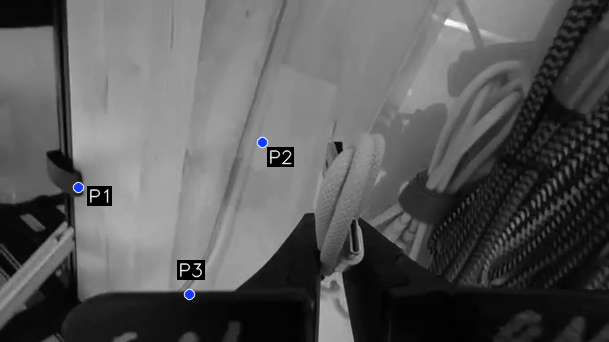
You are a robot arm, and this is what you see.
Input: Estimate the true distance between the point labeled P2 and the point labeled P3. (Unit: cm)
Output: about 15.2 centimeters
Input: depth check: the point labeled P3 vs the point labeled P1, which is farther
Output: the point labeled P1
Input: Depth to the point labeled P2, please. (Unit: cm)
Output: about 18.4 centimeters
